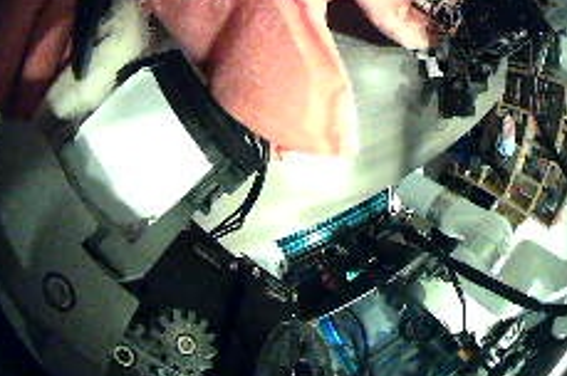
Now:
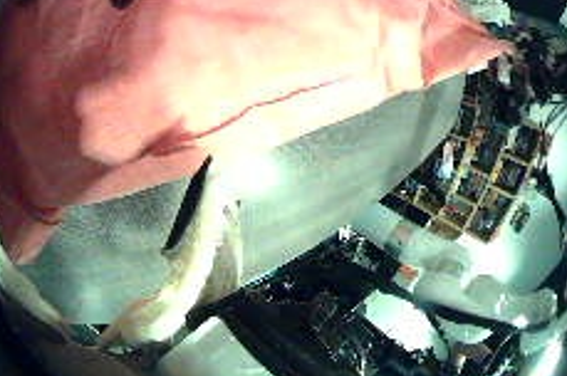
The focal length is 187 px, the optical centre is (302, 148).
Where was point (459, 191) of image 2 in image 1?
[523, 170]
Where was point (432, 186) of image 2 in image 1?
[494, 164]
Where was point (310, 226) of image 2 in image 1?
[347, 184]
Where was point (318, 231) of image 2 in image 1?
[355, 190]
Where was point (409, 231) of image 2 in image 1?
[450, 200]
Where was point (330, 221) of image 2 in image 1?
[365, 182]
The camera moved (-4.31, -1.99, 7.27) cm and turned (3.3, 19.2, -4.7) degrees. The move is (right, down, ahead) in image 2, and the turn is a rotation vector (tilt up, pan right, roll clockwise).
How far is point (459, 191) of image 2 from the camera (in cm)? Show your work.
In image 1: (523, 170)
Lens distortion: too large to triangulate
Depth by eye ~ 182.5 cm
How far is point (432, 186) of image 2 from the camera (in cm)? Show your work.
In image 1: (494, 164)
Lens distortion: too large to triangulate
Depth by eye ~ 147.9 cm
